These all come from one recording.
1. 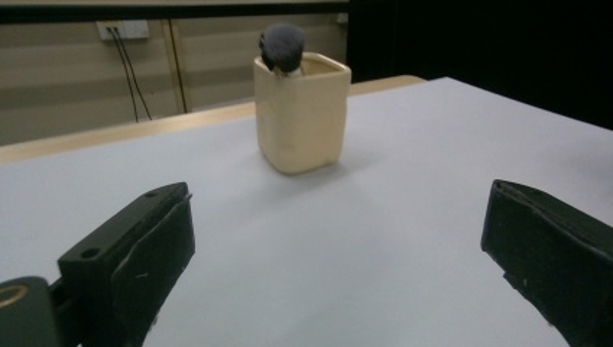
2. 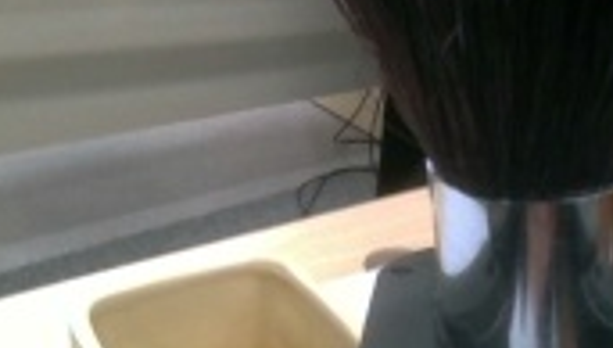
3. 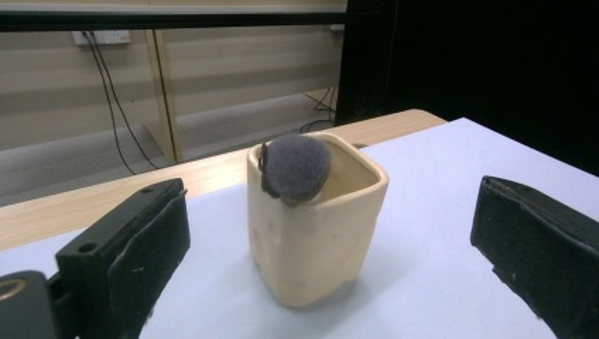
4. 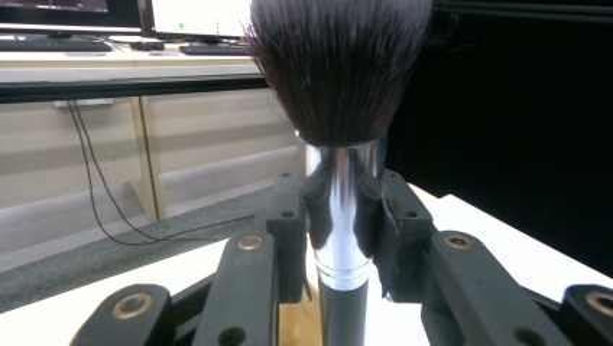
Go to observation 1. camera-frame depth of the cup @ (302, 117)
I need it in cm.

About 29.9 centimeters

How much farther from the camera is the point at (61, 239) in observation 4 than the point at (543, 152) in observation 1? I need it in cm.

81.9 centimeters

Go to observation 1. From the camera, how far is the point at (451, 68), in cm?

About 120.8 centimeters

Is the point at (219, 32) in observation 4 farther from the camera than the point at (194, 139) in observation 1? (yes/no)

Yes

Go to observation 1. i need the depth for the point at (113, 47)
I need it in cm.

About 119.8 centimeters

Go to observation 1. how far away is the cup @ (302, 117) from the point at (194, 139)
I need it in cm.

About 17.3 centimeters

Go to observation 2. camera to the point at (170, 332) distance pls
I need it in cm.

About 28.8 centimeters

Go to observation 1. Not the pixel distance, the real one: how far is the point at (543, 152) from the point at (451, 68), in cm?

About 91.5 centimeters

